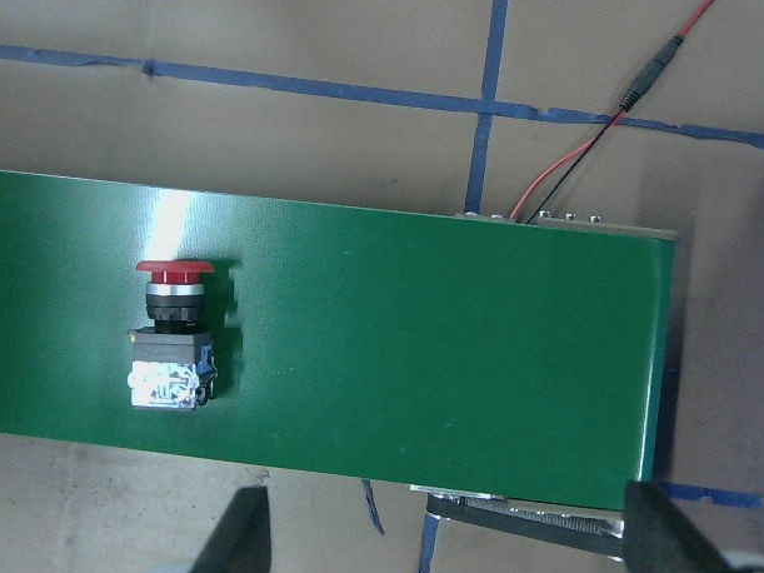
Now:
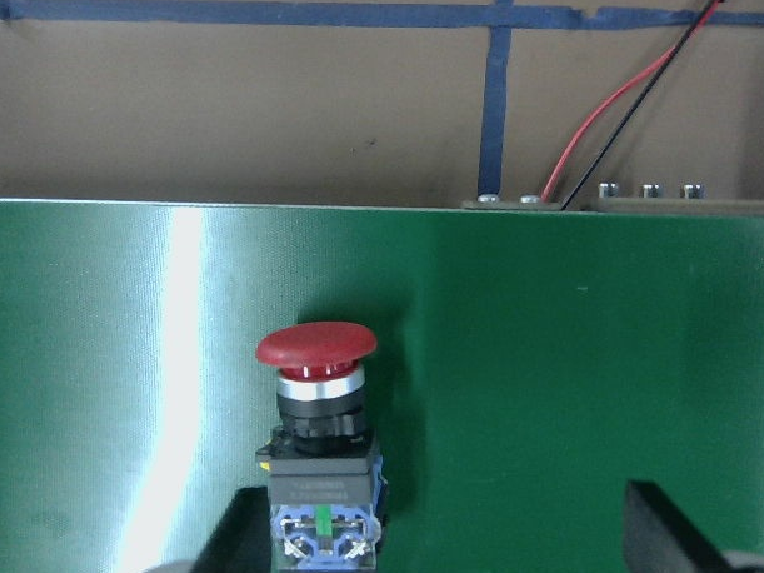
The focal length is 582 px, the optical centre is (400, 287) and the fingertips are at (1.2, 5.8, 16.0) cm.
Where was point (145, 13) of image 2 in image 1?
[248, 81]
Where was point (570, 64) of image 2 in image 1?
[529, 141]
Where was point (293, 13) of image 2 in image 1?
[350, 91]
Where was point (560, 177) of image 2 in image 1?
[519, 213]
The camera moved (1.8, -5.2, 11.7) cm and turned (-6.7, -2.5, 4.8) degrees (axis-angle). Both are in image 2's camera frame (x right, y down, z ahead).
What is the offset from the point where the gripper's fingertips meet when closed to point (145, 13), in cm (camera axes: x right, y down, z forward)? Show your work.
Match in image 1: (248, 81)
Lens distortion: small
With the camera's turn undone = (248, 81) rotated by (6.7, 2.5, -4.8) degrees = (248, 17)
Parallax in x = 248 − 145 = 103 px
Pixels from centre = 248 − 400 = -152 px
Depth = (focal length × move right − pixels from centre × move ahead) ÷ parallax = (582 × 1.8 − (-152) × 11.7) ÷ 103 = (1047.6 − (-1778.4)) ÷ 103 = 2826 ÷ 103 = 27.4 cm
Right of the camera = (x − centre x) × depth ÷ focal length = (145 − 400) × 27.4 ÷ 582 = -12.0 cm
Down from the camera = (y − centre y) × depth ÷ focal length = (13 − 287) × 27.4 ÷ 582 = -12.9 cm
Offset = (right, down, depth) − fingertips = (-12.0, -12.9, 27.4) − (1.2, 5.8, 16.0) = (-13.2, -18.7, 11.4) cm
Is that point where the fingertips would close? no
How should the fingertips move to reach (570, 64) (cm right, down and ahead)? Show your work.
Match in image 1: (529, 141)
Lens distortion: small
With the camera's turn undone = (529, 141) rotated by (6.7, 2.5, -4.8) degrees = (545, 52)
Parallax in x = 545 − 570 = -25 px
Pixels from centre = 545 − 400 = 145 px
Depth = (focal length × move right − pixels from centre × move ahead) ÷ parallax = (582 × 1.8 − 145 × 11.7) ÷ (-25) = (1047.6 − 1696.5) ÷ (-25) = -648.9 ÷ (-25) = 26.0 cm
Right of the camera = (x − centre x) × depth ÷ focal length = (570 − 400) × 26.0 ÷ 582 = 7.6 cm
Down from the camera = (y − centre y) × depth ÷ focal length = (64 − 287) × 26.0 ÷ 582 = -10.0 cm
Offset = (right, down, depth) − fingertips = (7.6, -10.0, 26.0) − (1.2, 5.8, 16.0) = (6.4, -15.8, 10.0) cm
Is that point where the fingertips would close? no
